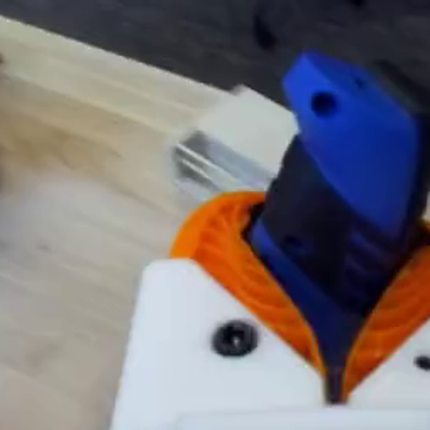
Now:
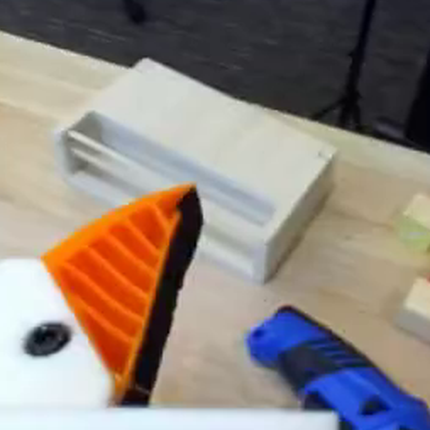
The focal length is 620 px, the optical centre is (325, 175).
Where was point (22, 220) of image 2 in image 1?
[142, 214]
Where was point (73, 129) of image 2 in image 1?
[183, 143]
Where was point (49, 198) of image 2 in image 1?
[164, 198]
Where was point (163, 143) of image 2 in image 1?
[252, 158]
